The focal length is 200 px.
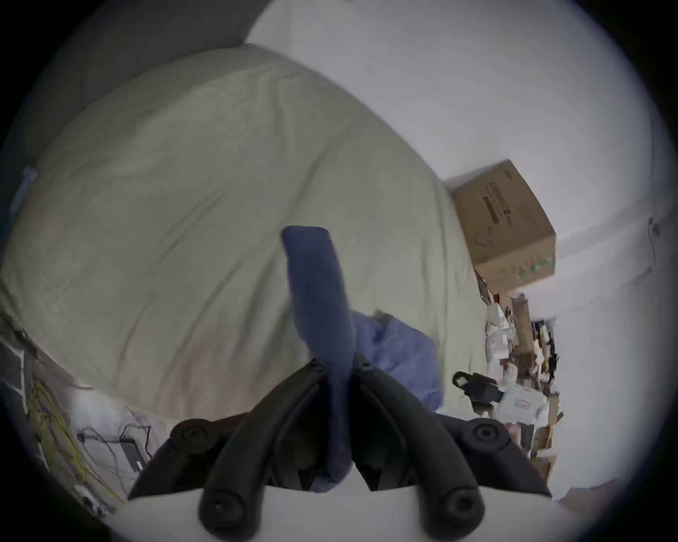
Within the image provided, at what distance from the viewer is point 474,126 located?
0.733m

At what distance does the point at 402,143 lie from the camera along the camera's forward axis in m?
0.899

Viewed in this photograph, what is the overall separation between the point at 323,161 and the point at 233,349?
0.398m

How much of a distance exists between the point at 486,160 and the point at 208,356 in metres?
1.489

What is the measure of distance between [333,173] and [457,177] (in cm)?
109.3

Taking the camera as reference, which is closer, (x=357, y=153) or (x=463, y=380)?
(x=463, y=380)

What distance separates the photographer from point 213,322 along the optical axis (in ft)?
0.625

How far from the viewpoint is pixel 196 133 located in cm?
22.8

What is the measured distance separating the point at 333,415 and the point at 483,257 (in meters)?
1.083

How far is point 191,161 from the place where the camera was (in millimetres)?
216

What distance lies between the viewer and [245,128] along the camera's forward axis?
0.966ft

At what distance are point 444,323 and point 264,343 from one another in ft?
1.592

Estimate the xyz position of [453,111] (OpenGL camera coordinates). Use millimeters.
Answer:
(584, 823, -701)

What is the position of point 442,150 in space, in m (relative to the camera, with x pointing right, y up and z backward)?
(0.597, 0.704, -0.930)

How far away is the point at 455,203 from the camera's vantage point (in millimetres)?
1126

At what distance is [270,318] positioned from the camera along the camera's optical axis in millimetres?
235

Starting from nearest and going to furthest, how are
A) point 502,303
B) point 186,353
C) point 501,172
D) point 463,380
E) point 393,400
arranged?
point 393,400 < point 186,353 < point 463,380 < point 501,172 < point 502,303

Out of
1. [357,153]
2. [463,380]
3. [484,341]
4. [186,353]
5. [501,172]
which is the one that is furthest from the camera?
[501,172]

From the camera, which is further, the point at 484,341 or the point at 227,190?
the point at 484,341

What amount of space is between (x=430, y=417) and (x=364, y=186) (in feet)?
1.613

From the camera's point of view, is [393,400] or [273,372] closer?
[393,400]

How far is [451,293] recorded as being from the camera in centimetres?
60.1

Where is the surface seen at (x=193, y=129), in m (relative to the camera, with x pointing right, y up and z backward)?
(-0.251, 0.245, -0.225)
